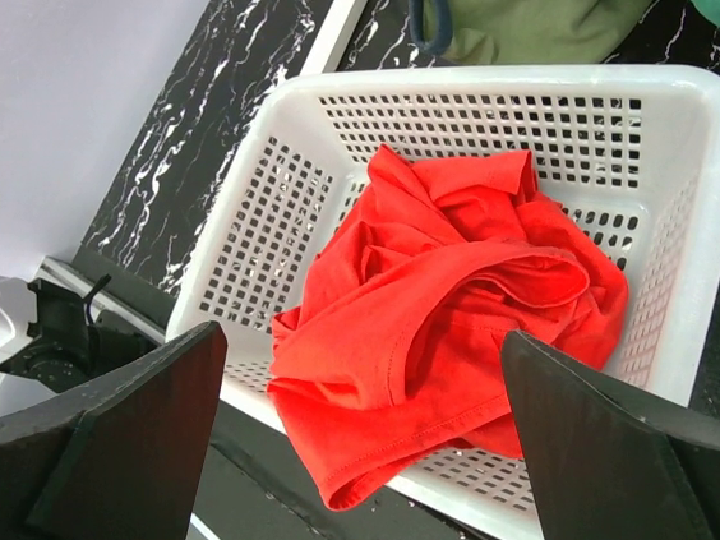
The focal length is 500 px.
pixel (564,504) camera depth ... 10.2 cm
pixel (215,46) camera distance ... 71.2 cm
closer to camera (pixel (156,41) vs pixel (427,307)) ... pixel (427,307)
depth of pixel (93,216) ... 76.2 cm
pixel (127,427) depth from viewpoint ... 9.1 cm
